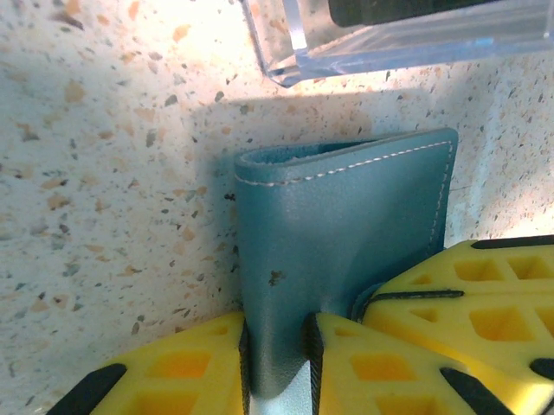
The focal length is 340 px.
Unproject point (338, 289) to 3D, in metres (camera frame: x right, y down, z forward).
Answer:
(0.016, 0.021, 0.086)

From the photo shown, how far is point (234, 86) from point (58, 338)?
6.3cm

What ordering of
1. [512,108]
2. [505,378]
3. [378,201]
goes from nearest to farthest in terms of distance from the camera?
[505,378], [378,201], [512,108]

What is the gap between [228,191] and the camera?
7.8 centimetres

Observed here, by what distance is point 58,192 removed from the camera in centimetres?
5.9

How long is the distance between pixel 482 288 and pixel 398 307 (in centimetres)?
2.1

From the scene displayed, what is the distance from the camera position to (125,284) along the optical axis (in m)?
0.072

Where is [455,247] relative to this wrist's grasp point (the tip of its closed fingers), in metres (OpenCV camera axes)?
(0.052, -0.022, 0.007)

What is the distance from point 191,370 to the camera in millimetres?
70

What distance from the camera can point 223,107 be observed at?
7.1 centimetres

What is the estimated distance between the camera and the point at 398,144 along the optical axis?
0.264ft

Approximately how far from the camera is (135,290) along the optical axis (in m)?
0.073

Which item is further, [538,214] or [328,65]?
[538,214]

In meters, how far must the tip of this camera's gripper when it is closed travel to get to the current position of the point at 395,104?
0.073

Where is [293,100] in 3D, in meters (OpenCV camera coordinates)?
(0.004, -0.025, 0.079)

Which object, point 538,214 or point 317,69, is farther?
point 538,214

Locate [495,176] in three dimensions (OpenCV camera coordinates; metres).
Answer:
(0.099, -0.014, 0.152)

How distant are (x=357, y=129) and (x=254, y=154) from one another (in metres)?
0.036

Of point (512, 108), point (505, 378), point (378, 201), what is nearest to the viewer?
point (505, 378)

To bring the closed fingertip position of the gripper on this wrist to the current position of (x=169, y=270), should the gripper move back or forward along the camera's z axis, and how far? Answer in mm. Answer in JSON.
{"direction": "back", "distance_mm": 17}

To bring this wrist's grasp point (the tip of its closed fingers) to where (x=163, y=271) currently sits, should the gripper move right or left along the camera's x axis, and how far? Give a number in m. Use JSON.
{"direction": "left", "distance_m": 0.027}

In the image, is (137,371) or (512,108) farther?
(512,108)

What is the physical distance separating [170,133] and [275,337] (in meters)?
0.051

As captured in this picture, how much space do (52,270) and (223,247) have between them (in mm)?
35

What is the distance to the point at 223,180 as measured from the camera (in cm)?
7.6

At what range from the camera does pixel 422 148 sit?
8.6 centimetres

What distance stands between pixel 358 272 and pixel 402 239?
0.057ft
